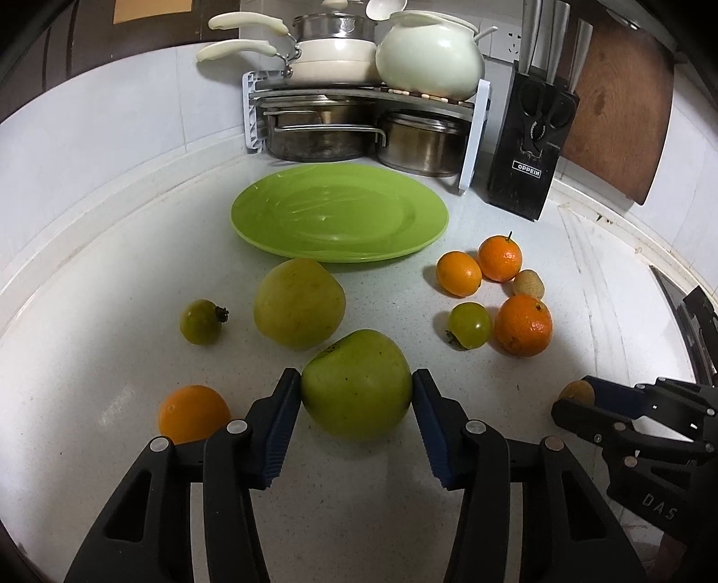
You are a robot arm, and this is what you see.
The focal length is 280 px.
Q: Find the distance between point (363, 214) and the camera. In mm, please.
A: around 275 mm
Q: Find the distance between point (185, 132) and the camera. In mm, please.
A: around 328 mm
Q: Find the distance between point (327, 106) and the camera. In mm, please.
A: around 335 mm
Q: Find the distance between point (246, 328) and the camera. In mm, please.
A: around 172 mm
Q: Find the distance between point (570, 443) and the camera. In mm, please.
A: around 119 mm
